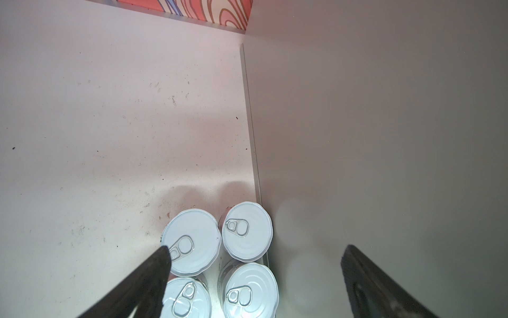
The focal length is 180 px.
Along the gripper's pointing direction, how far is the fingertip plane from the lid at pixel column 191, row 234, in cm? About 10.3 cm.
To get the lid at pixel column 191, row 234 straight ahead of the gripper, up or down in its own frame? You'd move down.
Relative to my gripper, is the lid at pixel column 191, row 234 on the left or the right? Left, no doubt.
